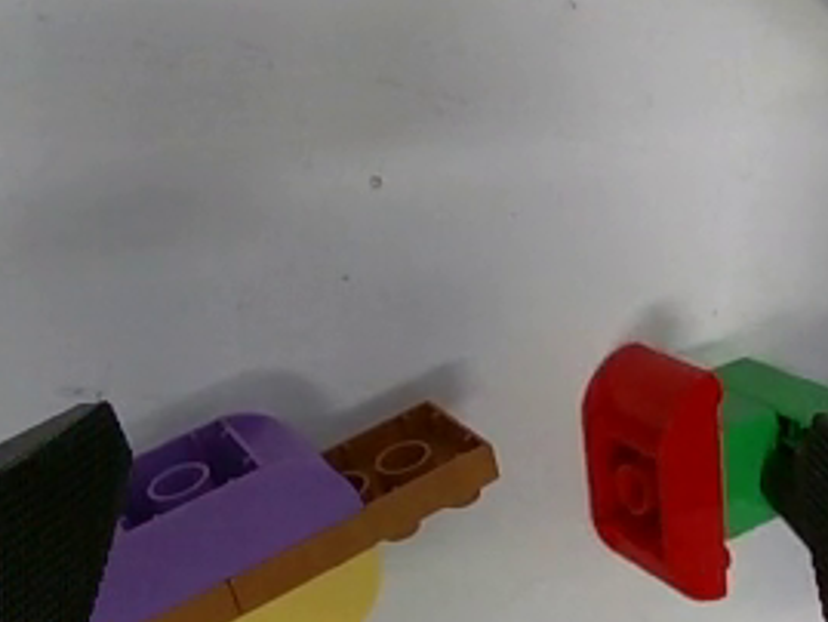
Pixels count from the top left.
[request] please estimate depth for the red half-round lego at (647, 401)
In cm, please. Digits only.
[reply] 29.5
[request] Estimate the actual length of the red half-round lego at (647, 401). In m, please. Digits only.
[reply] 0.057
